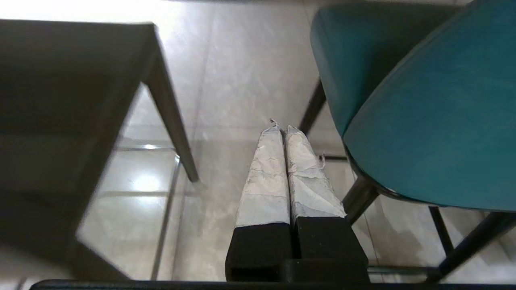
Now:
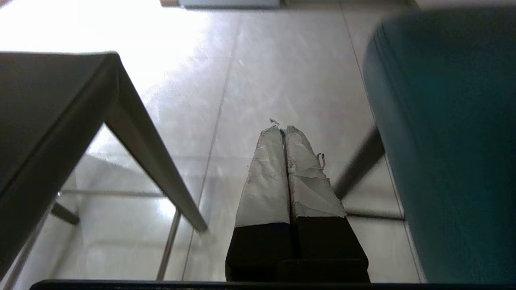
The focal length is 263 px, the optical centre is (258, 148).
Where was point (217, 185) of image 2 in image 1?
[203, 146]
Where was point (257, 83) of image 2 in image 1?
[232, 65]
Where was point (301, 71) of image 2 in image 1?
[269, 55]
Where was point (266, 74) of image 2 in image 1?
[239, 57]
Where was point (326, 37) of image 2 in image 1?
[290, 26]
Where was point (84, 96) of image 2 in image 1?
[143, 48]
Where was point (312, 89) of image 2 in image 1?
[279, 70]
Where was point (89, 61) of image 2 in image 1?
[139, 28]
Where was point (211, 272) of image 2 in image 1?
[204, 210]
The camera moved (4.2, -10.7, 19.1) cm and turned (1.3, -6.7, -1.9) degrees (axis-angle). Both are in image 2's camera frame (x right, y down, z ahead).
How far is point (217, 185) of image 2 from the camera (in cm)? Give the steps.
Same point in image 1: (203, 146)
Lens distortion: small
With the camera's turn undone = (203, 146) rotated by (-1.3, 6.7, 1.9) degrees = (234, 151)
Disparity in y = 151 - 185 = -34 px
Pixels from centre = 151 - 148 = 3 px
Depth = (focal length × move down - pixels from centre × move ahead) / disparity = (263 × (-10.7) - 3 × 19.1) / (-34) = (-2814.1 - 57.3) / (-34) = -2871.4 / (-34) = 84.5 cm
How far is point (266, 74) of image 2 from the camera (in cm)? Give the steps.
Same point in image 1: (239, 57)
Lens distortion: small
With the camera's turn undone = (239, 57) rotated by (-1.3, 6.7, 1.9) degrees = (273, 64)
Disparity in y = 64 - 74 = -10 px
Pixels from centre = 64 - 148 = -84 px
Depth = (focal length × move down - pixels from centre × move ahead) / disparity = (263 × (-10.7) - (-84) × 19.1) / (-10) = (-2814.1 - (-1604.4)) / (-10) = -1209.7 / (-10) = 121.0 cm
